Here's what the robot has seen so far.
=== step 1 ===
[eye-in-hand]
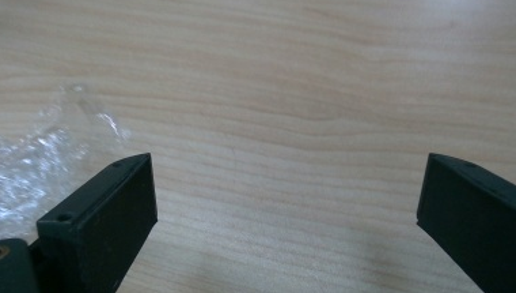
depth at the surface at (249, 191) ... 13.8 centimeters
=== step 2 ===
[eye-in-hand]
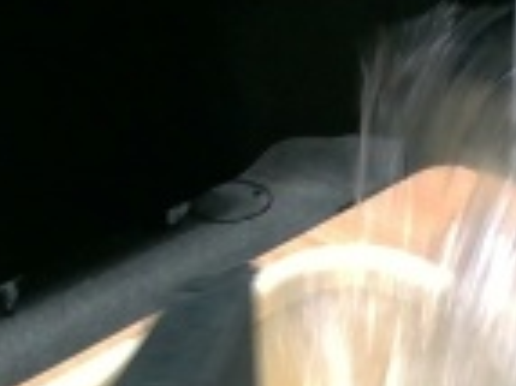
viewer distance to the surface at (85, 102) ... 152.3 centimeters
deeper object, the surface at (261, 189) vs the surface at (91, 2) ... The surface at (261, 189)
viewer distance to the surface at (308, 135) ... 183.4 centimeters
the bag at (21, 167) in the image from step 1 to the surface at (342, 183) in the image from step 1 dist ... 16.3 centimeters
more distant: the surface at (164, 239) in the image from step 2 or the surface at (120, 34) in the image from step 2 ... The surface at (164, 239) in the image from step 2
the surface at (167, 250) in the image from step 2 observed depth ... 174.9 centimeters
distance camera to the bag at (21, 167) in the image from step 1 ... 15.3 centimeters
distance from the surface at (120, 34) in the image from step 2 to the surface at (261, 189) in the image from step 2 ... 54.2 centimeters
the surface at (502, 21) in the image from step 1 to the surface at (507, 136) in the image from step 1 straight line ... 9.5 centimeters
